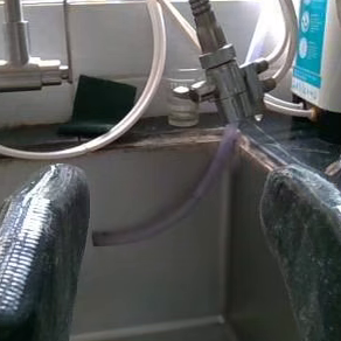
pixel [139, 161] z distance from camera: 463 millimeters.
estimated 3D distance, pixel [70, 24] to pixel [79, 112]: 91 millimeters.
est. distance pixel [133, 207] to pixel [55, 333]: 410 millimeters.
foreground pick, pixel [70, 24] vs pixel [149, 335]: Pixel [70, 24].
pixel [79, 112] depth estimate: 483 millimeters.
far object pixel [235, 60] vs pixel [133, 207]: Pixel [133, 207].
